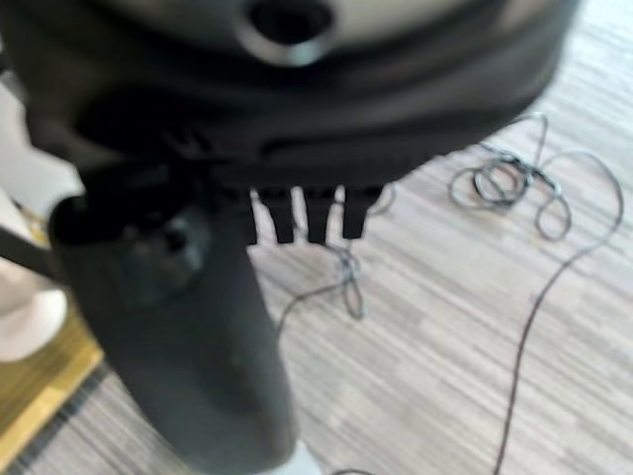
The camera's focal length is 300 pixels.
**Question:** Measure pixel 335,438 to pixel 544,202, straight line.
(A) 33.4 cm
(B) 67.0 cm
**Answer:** B

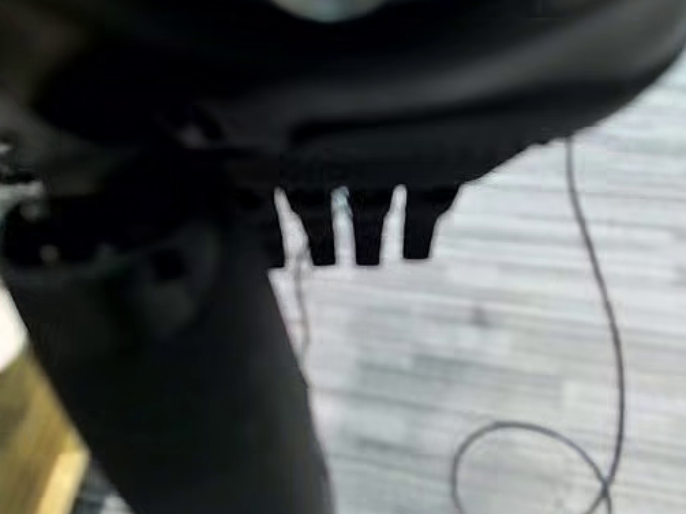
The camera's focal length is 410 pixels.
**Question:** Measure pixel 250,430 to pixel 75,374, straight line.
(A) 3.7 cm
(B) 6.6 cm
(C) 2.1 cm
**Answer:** A

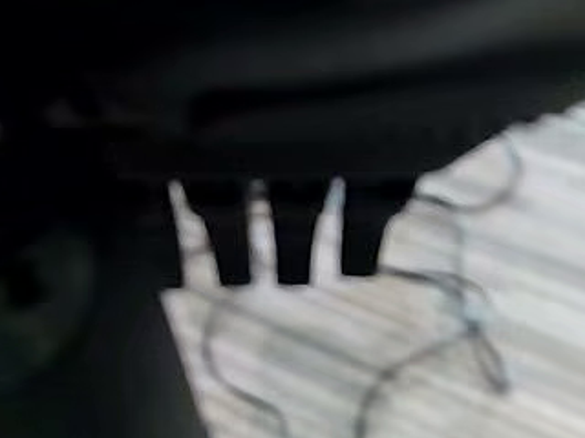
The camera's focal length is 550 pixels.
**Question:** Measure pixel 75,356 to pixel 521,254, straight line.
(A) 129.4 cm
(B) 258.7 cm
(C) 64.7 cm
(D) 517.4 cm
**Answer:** C

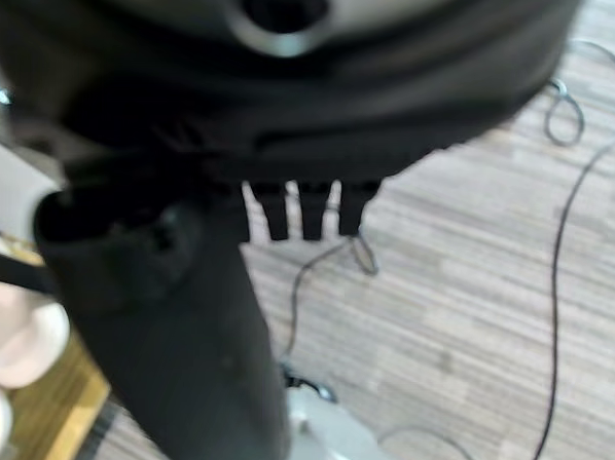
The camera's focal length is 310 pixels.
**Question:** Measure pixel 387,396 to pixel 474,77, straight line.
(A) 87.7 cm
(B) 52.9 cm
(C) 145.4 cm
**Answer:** B

